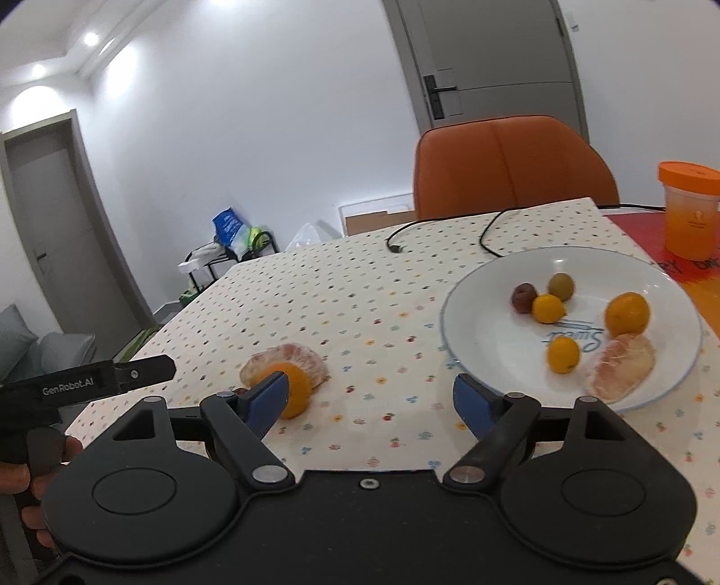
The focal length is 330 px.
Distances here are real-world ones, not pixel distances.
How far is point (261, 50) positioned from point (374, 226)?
122.1 cm

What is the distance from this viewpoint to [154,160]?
186.6 centimetres

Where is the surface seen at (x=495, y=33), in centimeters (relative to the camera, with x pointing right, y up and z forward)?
(60.4, 127.9, 116.6)

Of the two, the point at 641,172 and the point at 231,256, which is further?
the point at 231,256

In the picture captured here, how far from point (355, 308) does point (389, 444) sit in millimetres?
191

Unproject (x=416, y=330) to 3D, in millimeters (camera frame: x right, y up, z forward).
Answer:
(42, -30, 306)

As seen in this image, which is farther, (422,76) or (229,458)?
(422,76)

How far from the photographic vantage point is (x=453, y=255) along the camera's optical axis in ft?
1.391

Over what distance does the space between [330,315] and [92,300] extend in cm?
261.0

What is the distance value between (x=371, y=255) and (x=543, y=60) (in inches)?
60.68

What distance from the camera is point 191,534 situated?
0.037 m

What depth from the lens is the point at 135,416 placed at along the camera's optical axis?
2.74 inches

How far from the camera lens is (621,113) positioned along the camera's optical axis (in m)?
0.910

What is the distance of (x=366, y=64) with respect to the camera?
1395 mm

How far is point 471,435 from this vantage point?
19.2cm

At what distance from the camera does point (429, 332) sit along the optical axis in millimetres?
298

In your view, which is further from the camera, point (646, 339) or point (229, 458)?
point (646, 339)
